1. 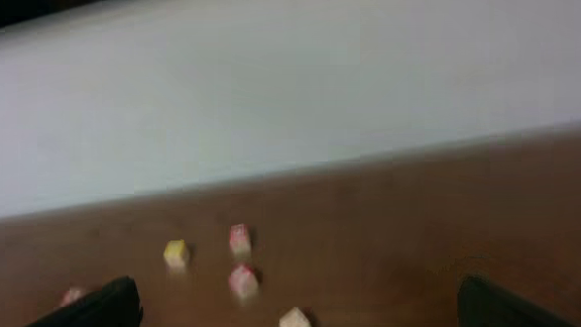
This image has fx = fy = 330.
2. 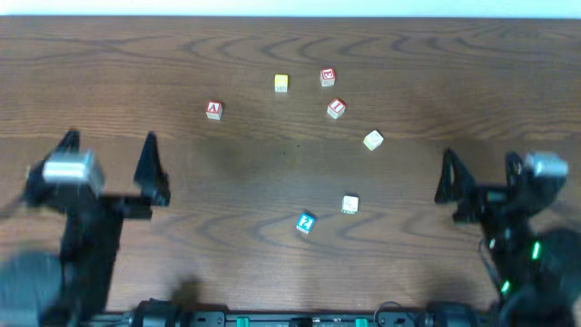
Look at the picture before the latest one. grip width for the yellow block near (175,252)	4.8 cm
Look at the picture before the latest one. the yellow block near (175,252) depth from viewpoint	55.2 cm
